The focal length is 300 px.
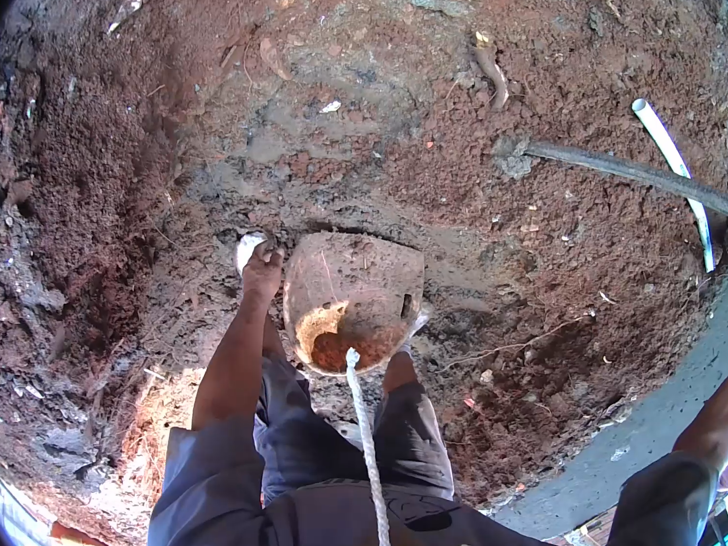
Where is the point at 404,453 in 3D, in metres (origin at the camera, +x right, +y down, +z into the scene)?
(0.077, 0.369, 0.534)

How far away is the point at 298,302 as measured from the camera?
80.6 cm

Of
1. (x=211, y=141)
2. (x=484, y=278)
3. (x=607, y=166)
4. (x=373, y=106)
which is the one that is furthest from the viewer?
(x=484, y=278)

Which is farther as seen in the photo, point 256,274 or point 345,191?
point 345,191

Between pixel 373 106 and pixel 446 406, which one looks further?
pixel 446 406

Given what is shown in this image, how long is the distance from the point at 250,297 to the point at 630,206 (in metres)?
0.69

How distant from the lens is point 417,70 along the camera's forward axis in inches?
15.89

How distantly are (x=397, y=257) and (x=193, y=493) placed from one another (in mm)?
764

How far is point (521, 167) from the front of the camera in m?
0.43

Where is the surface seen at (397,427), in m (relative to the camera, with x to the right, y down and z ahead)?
(0.070, 0.348, 0.613)

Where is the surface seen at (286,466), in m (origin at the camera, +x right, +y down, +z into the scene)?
(-0.146, 0.346, 0.447)

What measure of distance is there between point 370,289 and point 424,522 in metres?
0.76

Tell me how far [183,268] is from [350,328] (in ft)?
1.79

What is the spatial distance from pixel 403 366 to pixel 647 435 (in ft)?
2.37

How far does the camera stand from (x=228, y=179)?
63.2 centimetres

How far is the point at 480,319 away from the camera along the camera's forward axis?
2.783 ft

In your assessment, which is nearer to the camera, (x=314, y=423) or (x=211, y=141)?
(x=211, y=141)

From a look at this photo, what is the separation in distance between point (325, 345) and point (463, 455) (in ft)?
1.81

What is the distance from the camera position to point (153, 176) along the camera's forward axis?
0.30m

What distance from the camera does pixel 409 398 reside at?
27.95 inches

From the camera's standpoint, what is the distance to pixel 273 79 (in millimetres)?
391

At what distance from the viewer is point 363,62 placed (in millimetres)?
410

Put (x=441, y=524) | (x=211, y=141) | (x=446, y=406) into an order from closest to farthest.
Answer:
(x=441, y=524) < (x=211, y=141) < (x=446, y=406)
